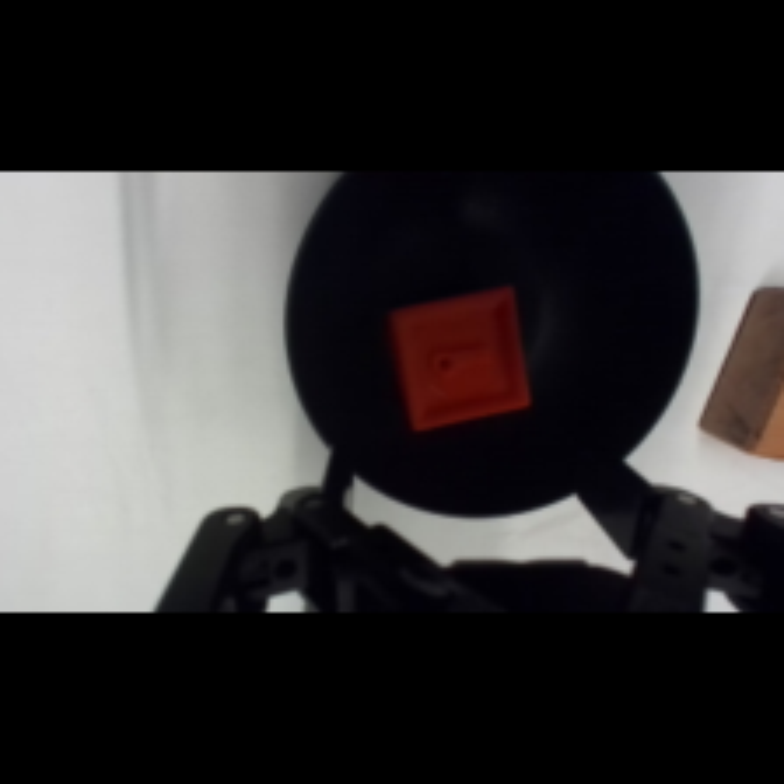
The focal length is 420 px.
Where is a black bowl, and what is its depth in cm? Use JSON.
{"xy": [600, 264], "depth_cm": 21.1}
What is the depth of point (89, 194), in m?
0.21
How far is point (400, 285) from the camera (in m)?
0.23
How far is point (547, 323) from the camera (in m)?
0.23
